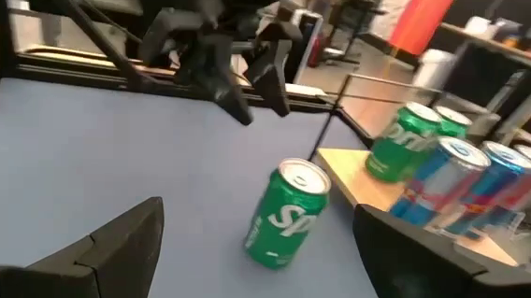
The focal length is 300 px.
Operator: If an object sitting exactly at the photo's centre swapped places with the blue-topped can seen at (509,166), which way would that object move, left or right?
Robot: Right
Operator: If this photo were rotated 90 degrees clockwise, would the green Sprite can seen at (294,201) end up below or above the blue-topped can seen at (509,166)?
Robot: Above
